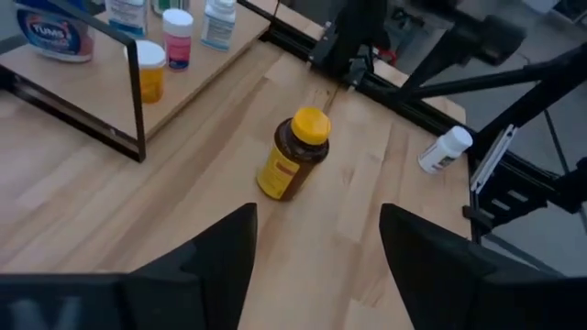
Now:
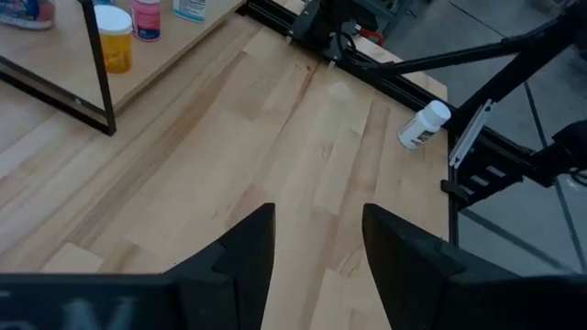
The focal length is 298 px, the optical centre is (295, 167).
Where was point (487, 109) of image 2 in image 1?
[509, 134]
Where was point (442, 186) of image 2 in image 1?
[464, 212]
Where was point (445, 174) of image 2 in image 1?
[466, 200]
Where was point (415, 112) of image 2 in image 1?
[435, 137]
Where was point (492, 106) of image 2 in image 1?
[513, 131]
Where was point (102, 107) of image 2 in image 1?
[134, 136]
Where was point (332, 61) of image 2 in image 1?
[352, 86]
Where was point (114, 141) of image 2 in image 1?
[143, 168]
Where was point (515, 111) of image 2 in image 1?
[532, 129]
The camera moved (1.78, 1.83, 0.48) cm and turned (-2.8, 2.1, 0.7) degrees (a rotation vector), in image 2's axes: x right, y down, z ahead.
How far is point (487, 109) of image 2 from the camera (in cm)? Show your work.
Match in image 1: (509, 134)
Lens distortion: small
Corrected for the turn = (509, 134) rotated by (2.8, -2.1, -0.7) degrees = (494, 118)
Shift in y = 118 − 109 = 9 px, too small to triangulate
Depth by eye ≈ 60.3 cm
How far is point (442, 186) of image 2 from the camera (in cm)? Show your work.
Match in image 1: (464, 212)
Lens distortion: small
Corrected for the turn = (464, 212) rotated by (2.8, -2.1, -0.7) degrees = (449, 195)
Shift in y = 195 − 186 = 9 px, too small to triangulate
Depth by eye ≈ 56.2 cm
